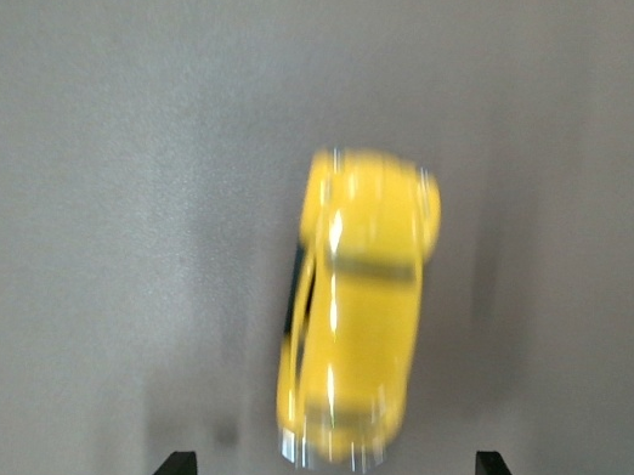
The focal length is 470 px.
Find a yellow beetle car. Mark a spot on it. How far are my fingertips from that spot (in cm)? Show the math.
Where the fingertips would meet: pixel (337, 460), depth: about 16.4 cm
Yellow beetle car: pixel (372, 207), depth: about 14.1 cm
Forward = object depth - fingertip depth = 14.1 - 16.4 = -2.3 cm
Right of the fingertips: about 1.2 cm
Down from the fingertips: about -8.5 cm
Total distance = sqrt(forward^2 + right^2 + down^2) = sqrt((-2.3)^2 + 1.2^2 + (-8.5)^2) = 8.9 cm
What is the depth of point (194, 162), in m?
0.167
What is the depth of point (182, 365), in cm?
17.3
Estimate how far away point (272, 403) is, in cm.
18.0
